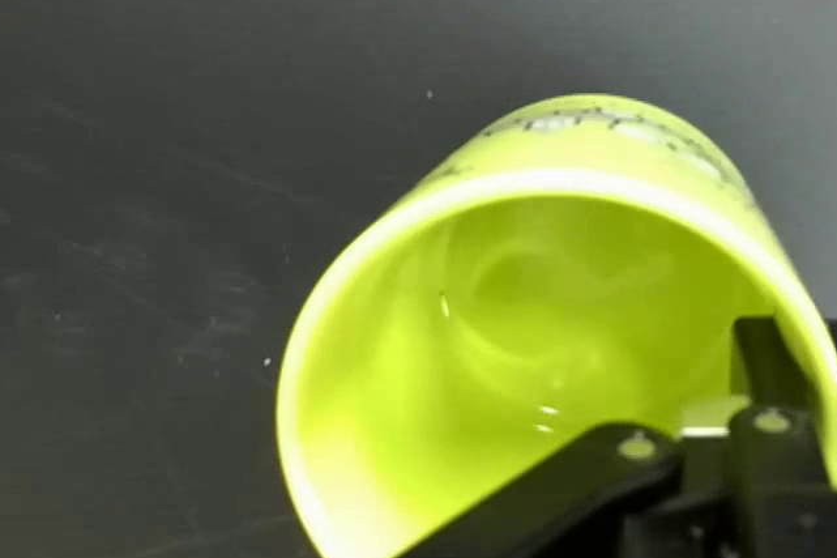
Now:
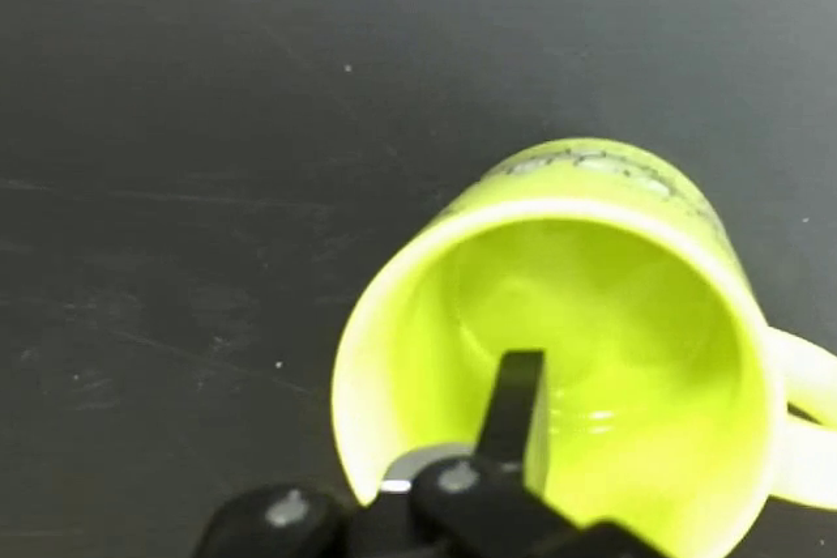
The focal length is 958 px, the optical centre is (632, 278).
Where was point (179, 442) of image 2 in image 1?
[140, 412]
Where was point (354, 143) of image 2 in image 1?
[410, 163]
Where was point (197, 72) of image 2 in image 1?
[278, 53]
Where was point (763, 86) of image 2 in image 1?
[824, 218]
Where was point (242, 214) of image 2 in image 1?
[277, 202]
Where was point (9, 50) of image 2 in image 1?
out of view
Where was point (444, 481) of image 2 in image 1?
on the gripper
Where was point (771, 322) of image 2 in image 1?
hidden
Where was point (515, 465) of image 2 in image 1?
on the gripper
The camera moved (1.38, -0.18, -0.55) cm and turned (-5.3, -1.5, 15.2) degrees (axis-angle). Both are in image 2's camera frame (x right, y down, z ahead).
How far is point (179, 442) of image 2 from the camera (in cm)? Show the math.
Same point in image 1: (140, 412)
Lens distortion: small
With the camera's turn undone = (140, 412) rotated by (5.3, 1.5, -15.2) degrees = (217, 440)
Parallax in x = 217 - 179 = 38 px
Pixels from centre = 217 - 632 = -415 px
Depth = (focal length · move right - pixels from centre · move ahead) / parallax = (958 · 1.38 - (-415) · (-0.55)) / 38 = (1322.04 - 228.25) / 38 = 1093.79 / 38 = 28.8 cm
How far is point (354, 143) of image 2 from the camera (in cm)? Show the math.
Same point in image 1: (410, 163)
Lens distortion: small
With the camera's turn undone = (410, 163) rotated by (5.3, 1.5, -15.2) degrees = (399, 134)
Parallax in x = 399 - 354 = 45 px
Pixels from centre = 399 - 632 = -233 px
Depth = (focal length · move right - pixels from centre · move ahead) / parallax = (958 · 1.38 - (-233) · (-0.55)) / 45 = (1322.04 - 128.15) / 45 = 1193.89 / 45 = 26.5 cm
